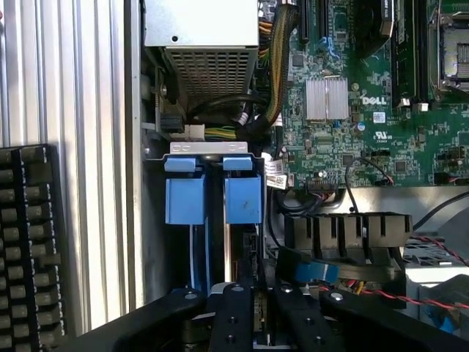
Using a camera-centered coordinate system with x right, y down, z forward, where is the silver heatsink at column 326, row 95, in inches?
(3.8, -3.4, 11.8)
